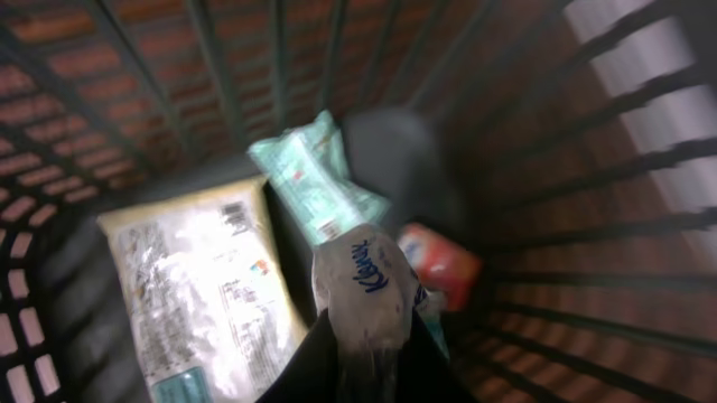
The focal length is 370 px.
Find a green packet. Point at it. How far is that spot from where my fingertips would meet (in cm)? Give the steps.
Where the fingertips would meet: at (357, 330), depth ≈ 9.5 cm
Green packet: at (299, 158), depth ≈ 31.1 cm
Forward = object depth - fingertip depth = 31.1 - 9.5 = 21.6 cm
Right of the fingertips ≈ -5.2 cm
Down from the fingertips ≈ -7.1 cm
Distance = √(forward² + right² + down²) = √(21.6² + (-5.2)² + (-7.1)²) = 23.3 cm
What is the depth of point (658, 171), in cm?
19.6
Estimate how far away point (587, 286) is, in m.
0.257
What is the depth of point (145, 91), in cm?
19.4
